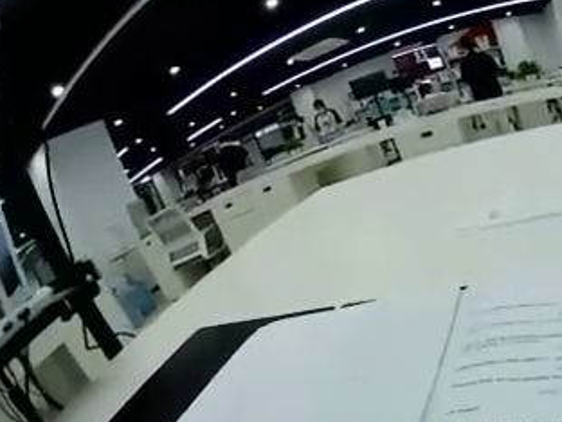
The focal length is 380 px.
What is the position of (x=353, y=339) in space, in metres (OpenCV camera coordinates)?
(0.045, 0.081, 0.226)

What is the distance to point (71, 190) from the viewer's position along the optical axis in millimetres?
4094

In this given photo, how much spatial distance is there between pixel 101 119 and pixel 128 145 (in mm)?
776

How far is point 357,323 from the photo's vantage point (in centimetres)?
24.4

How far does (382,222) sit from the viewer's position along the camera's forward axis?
1.574 feet

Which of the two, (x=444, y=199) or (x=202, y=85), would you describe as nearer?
(x=444, y=199)

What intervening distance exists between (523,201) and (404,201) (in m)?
0.208

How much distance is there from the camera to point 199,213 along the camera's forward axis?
3159 millimetres

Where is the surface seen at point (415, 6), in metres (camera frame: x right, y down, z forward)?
(1.999, -3.599, 5.511)

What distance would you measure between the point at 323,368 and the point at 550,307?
13.6 cm

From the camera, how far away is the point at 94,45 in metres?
3.124

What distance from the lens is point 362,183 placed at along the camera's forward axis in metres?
0.856

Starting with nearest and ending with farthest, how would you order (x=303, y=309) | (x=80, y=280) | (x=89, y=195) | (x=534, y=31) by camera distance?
(x=303, y=309)
(x=80, y=280)
(x=89, y=195)
(x=534, y=31)

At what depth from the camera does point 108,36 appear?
300.8 cm

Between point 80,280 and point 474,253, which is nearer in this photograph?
point 474,253

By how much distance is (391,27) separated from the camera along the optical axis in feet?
18.755

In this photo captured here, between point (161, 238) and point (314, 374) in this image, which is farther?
point (161, 238)

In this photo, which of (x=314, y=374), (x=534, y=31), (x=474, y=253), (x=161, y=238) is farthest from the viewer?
(x=534, y=31)

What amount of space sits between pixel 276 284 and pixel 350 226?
0.156 meters

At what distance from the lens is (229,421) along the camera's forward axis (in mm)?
204

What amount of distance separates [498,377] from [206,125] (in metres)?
6.236

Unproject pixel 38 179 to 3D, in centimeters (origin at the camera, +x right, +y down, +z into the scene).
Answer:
(-305.4, -59.5, 411.3)

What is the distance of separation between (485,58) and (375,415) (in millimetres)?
4522
